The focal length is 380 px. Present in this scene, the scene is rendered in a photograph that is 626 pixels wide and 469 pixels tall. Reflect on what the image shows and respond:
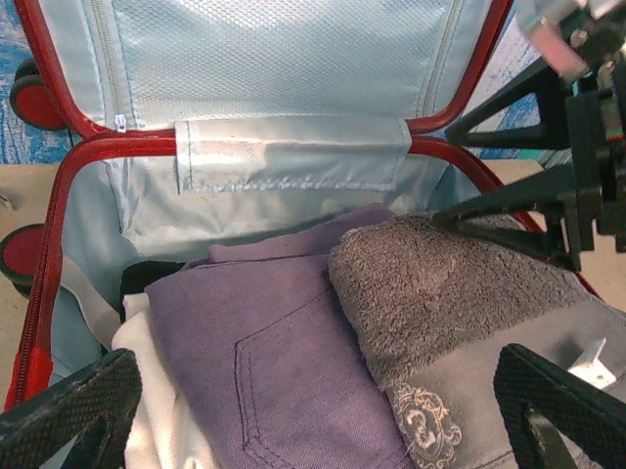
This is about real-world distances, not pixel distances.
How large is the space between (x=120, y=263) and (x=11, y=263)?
0.08 metres

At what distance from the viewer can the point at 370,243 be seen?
0.27 metres

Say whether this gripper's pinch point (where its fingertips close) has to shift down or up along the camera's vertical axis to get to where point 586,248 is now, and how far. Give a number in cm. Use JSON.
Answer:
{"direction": "up", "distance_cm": 2.6}

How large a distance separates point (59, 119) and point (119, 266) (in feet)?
0.55

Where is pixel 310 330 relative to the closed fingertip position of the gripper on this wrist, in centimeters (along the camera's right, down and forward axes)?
(-0.4, 3.8, 18.8)

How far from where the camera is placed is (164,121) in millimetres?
365

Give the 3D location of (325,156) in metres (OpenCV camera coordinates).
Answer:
(0.011, -0.085, 0.414)

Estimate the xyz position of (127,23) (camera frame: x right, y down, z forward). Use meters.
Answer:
(-0.149, -0.168, 0.300)

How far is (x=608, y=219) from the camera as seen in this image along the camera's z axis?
0.18m

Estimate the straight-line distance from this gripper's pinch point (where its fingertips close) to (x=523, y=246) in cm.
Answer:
17.0

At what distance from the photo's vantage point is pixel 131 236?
0.39 metres

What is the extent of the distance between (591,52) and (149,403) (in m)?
0.29

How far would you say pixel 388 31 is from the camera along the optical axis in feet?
1.23

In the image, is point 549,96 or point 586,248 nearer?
point 586,248

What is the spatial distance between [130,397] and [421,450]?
191 mm

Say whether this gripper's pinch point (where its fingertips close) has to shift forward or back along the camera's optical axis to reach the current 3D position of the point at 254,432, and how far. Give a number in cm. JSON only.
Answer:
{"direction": "forward", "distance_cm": 13.3}

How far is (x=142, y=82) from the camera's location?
0.33m

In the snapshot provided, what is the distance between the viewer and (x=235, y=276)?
0.928ft

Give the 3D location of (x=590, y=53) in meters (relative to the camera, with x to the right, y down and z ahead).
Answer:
(0.116, -0.077, 0.160)

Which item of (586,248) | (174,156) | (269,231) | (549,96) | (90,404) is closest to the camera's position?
(90,404)

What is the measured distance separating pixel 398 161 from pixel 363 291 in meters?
0.23

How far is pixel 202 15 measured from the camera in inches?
12.26

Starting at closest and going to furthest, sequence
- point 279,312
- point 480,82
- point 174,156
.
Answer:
1. point 279,312
2. point 174,156
3. point 480,82

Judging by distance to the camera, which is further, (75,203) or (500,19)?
(500,19)

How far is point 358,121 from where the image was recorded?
0.42 m

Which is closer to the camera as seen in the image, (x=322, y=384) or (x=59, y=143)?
(x=322, y=384)

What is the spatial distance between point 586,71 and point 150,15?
11.91 inches
